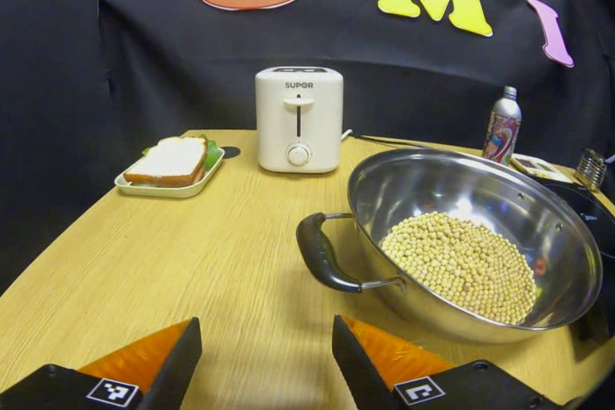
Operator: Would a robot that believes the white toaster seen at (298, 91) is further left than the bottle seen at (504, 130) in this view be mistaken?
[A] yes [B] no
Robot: [B]
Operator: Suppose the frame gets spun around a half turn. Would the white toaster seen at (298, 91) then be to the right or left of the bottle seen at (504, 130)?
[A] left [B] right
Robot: [B]
